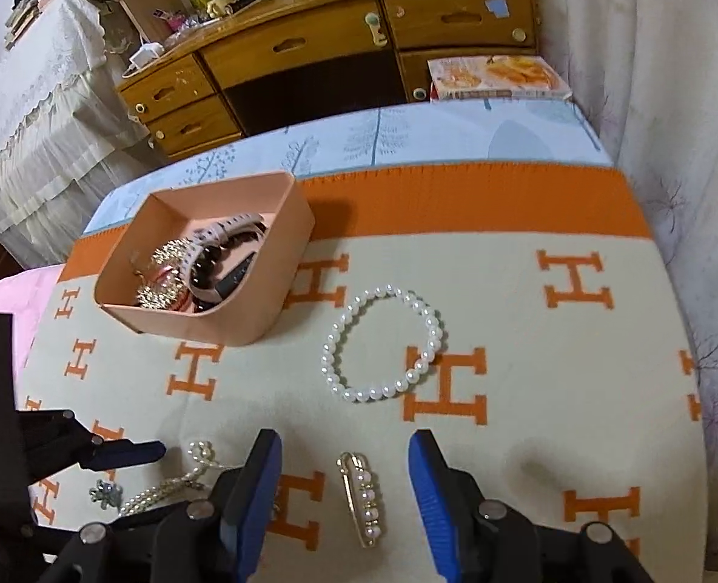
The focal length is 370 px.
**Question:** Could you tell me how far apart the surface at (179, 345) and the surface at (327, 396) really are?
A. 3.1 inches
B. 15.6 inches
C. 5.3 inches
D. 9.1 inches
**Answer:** C. 5.3 inches

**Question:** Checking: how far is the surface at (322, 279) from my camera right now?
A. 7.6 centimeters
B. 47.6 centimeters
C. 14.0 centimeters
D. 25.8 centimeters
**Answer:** D. 25.8 centimeters

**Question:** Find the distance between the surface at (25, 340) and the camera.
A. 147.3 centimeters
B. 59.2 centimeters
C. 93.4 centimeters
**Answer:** B. 59.2 centimeters

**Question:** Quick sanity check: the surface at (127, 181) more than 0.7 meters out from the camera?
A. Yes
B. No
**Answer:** A. Yes

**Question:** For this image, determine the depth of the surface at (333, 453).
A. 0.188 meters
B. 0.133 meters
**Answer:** A. 0.188 meters

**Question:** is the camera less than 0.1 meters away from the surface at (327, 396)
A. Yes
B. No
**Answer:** B. No

